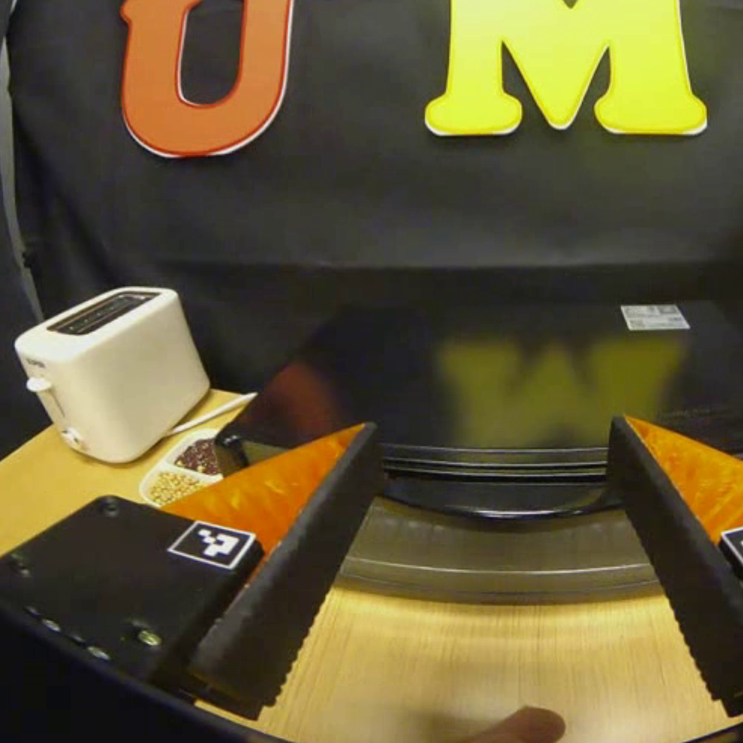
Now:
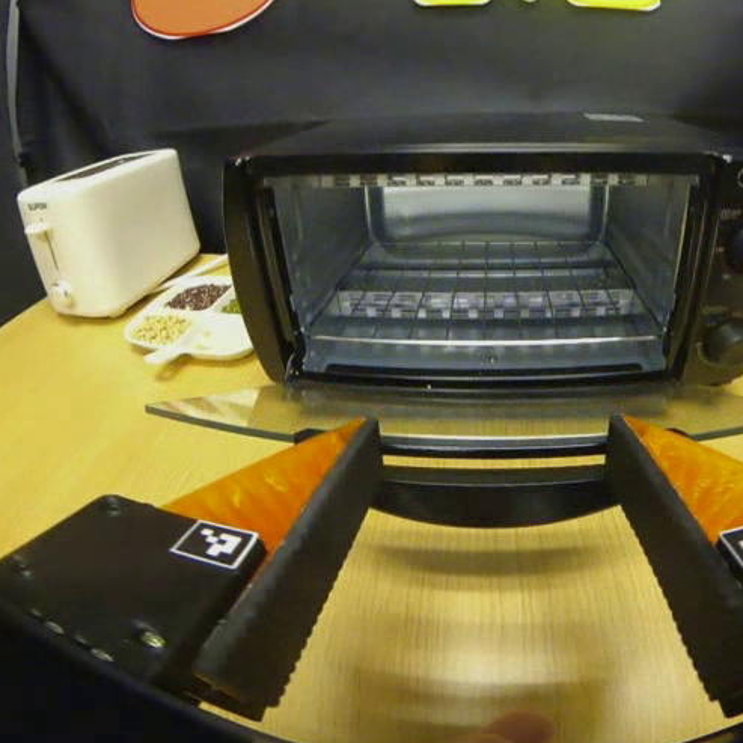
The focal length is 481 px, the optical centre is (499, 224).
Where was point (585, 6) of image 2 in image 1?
[623, 133]
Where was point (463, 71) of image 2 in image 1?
[486, 212]
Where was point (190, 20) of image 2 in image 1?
[185, 136]
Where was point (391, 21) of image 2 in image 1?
[404, 151]
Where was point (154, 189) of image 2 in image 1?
[156, 339]
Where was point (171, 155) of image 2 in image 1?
[172, 299]
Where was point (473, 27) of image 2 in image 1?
[497, 160]
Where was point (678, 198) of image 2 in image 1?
hidden
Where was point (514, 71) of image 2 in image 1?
[543, 212]
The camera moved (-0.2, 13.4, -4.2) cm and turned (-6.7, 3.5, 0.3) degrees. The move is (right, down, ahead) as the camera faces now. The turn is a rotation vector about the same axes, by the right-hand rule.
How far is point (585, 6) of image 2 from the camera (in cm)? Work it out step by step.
In image 1: (623, 133)
Lens distortion: too large to triangulate
Estimated depth ~ 53.9 cm
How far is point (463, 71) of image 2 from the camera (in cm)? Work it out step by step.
In image 1: (486, 212)
Lens distortion: too large to triangulate
Estimated depth ~ 55.1 cm
